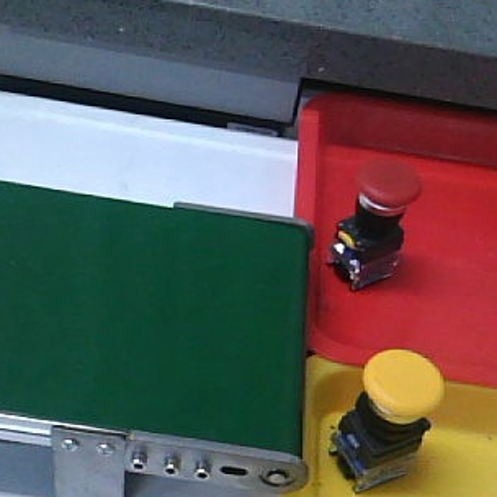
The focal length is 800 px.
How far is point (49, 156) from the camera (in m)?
0.567
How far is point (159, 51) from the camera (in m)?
0.558
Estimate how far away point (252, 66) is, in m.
0.558
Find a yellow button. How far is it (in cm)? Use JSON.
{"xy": [401, 378], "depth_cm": 37.5}
